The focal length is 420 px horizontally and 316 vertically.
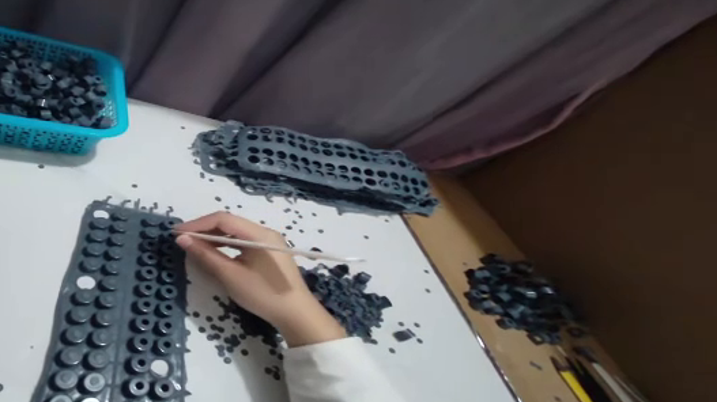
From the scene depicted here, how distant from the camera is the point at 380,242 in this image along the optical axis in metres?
0.565

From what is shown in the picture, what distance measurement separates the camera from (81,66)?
1.318 ft

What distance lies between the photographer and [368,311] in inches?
17.54

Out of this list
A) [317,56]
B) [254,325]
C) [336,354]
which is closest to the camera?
[336,354]

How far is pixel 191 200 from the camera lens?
412mm

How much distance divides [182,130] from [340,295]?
0.308 metres

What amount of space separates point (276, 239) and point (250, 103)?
32.9cm

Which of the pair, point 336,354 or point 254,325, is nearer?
point 336,354

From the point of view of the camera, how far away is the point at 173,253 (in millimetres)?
338

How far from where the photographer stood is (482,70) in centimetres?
63.5

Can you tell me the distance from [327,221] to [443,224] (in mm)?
202

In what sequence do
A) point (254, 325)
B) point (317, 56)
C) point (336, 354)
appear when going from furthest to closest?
point (317, 56)
point (254, 325)
point (336, 354)

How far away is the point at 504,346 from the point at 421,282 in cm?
10.3

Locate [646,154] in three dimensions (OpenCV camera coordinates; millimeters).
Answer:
(365, -91, 830)

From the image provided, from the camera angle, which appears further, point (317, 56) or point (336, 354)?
point (317, 56)

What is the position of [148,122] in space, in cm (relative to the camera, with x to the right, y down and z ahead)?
(-24.2, -13.0, 47.0)

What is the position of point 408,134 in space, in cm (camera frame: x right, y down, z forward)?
(6.3, -13.0, 71.1)

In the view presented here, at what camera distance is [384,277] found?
1.687 feet

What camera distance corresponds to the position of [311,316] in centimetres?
30.6

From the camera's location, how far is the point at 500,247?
718mm

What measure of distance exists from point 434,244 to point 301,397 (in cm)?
36.9

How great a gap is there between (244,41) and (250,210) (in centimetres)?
25.0
